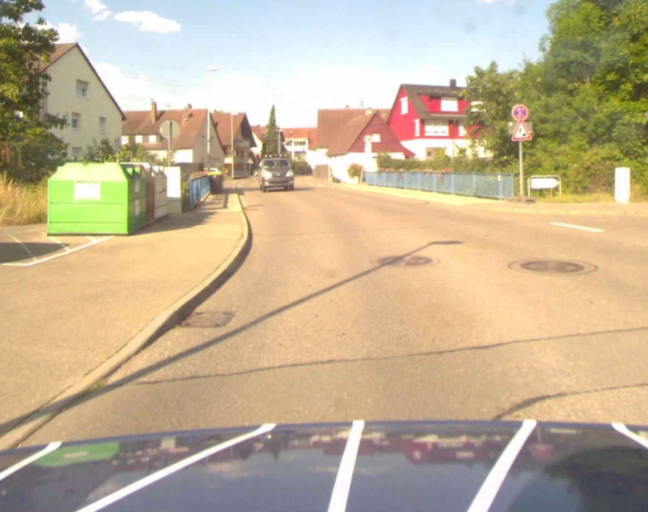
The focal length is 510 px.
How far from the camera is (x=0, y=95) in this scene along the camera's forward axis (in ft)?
62.9

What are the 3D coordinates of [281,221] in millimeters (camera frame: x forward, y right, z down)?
(14671, -1172, -1044)

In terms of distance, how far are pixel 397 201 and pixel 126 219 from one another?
44.6ft

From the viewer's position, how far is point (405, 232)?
1197cm

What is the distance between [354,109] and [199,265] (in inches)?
2591

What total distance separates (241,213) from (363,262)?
839 cm

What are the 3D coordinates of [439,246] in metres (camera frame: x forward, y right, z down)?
(10.05, 2.32, -0.22)

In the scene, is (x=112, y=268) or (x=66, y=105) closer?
(x=112, y=268)

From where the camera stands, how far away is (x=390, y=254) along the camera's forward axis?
943 cm

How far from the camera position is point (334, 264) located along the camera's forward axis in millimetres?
8617

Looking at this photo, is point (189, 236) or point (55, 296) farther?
point (189, 236)

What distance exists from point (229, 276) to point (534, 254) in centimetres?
523

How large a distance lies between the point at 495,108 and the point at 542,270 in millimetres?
23001

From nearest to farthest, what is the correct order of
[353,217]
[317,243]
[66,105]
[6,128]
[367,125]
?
[317,243], [353,217], [6,128], [66,105], [367,125]

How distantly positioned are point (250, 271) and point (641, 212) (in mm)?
12557

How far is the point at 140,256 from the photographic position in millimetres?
9016

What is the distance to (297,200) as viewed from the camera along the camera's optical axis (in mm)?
22209

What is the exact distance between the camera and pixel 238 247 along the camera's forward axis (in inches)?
390

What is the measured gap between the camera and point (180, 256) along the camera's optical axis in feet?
29.7

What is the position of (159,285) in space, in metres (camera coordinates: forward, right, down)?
(7.09, -2.16, 0.34)

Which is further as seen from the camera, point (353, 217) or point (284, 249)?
point (353, 217)

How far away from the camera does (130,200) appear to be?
35.1 ft

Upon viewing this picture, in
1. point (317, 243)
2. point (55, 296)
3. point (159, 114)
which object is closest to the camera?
point (55, 296)
